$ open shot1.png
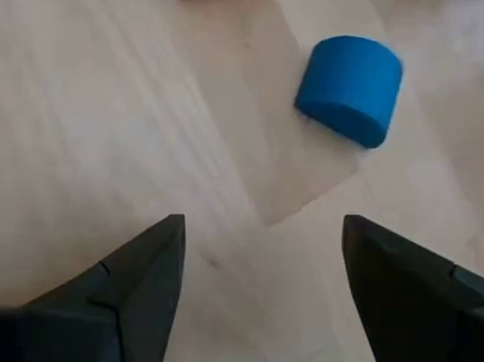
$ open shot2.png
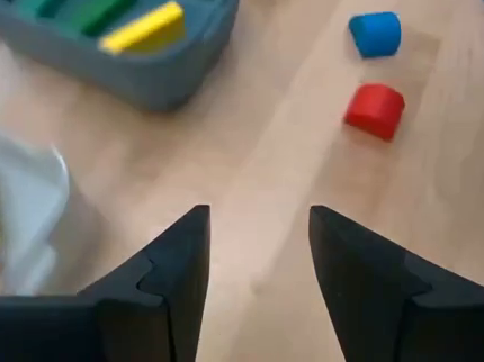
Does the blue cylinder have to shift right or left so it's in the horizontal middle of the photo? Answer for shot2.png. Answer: Left.
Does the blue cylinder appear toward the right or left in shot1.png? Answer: Right.
